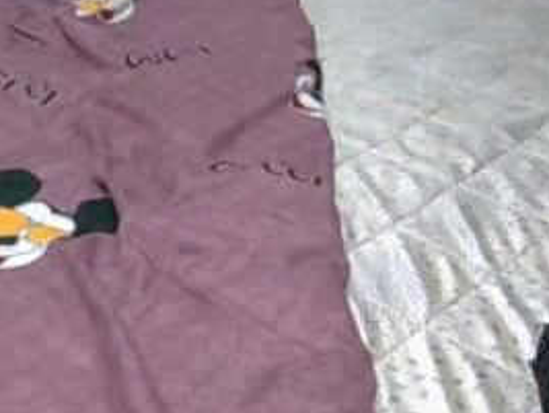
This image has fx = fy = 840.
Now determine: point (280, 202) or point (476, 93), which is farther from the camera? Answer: point (476, 93)
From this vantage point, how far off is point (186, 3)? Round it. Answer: 1.01m
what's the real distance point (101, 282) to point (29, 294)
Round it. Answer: 0.05m
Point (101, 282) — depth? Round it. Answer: 0.59m
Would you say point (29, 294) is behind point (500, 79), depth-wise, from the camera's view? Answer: no
